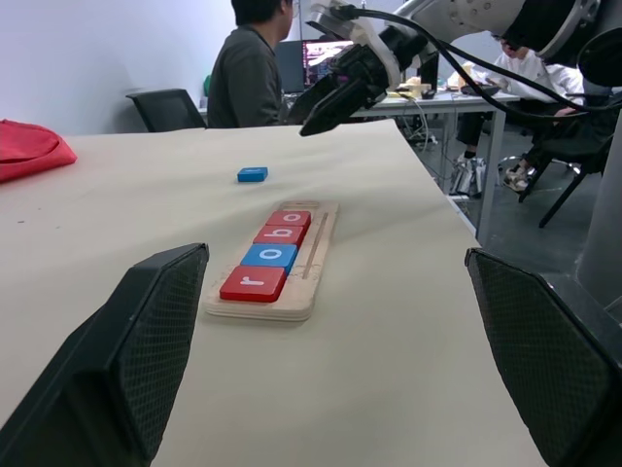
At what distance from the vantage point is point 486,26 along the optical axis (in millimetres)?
305

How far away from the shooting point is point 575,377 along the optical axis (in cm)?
6.2

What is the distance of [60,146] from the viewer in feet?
1.716

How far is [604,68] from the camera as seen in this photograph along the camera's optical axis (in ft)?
0.897

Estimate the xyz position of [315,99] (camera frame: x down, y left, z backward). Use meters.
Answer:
(-0.137, -0.005, -0.382)

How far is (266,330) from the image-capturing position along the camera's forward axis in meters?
0.187

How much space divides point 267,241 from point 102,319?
186 millimetres

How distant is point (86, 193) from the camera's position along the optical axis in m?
0.417

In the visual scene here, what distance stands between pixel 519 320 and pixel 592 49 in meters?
0.294

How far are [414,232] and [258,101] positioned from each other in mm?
780

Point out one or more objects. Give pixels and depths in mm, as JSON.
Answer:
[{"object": "person", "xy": [248, 68], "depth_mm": 944}]

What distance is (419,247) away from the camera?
26.0cm

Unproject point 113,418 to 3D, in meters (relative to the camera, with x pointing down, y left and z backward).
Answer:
(0.029, 0.031, -0.060)

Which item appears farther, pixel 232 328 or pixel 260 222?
pixel 260 222

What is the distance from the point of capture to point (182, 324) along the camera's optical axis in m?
0.081

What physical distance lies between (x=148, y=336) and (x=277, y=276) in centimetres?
14.2

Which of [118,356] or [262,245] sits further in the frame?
[262,245]

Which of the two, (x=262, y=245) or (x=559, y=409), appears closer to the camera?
(x=559, y=409)
